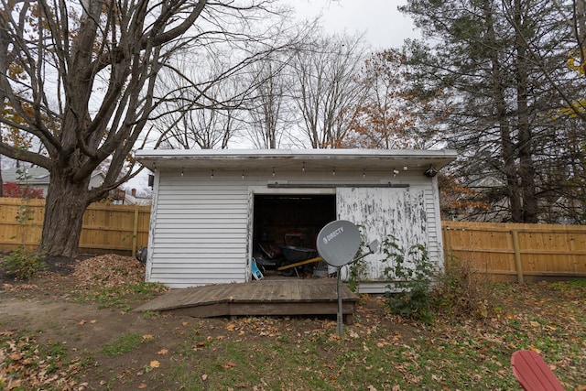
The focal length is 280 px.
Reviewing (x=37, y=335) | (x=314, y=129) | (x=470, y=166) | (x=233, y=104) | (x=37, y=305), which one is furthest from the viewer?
(x=314, y=129)

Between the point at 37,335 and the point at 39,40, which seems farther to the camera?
the point at 39,40

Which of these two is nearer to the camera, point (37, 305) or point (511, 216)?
point (37, 305)

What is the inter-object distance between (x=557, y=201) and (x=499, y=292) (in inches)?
205

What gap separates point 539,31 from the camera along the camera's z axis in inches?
325

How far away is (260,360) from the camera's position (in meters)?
3.30

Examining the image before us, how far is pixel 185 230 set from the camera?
20.7 ft

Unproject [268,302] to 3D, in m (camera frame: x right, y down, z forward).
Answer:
(-0.38, 1.68, 4.40)

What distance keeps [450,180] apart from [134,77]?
10455mm

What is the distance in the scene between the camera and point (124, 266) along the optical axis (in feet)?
22.2

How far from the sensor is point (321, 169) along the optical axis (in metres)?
6.50

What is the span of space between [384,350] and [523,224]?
707 centimetres

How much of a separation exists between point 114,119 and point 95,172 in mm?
18797

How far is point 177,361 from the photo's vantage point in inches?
124

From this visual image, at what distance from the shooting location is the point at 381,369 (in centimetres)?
326

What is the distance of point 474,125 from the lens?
9688 millimetres

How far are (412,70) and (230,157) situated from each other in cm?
866

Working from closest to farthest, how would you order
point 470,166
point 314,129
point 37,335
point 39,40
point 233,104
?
point 37,335, point 39,40, point 233,104, point 470,166, point 314,129

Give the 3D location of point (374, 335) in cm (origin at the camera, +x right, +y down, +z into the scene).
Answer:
(116, 201, 404)

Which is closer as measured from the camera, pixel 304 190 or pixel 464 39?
pixel 304 190

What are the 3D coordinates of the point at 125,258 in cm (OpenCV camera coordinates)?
(-461, 174, 776)

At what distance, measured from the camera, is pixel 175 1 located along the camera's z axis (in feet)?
20.6

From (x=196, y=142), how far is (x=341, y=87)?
8.63 meters
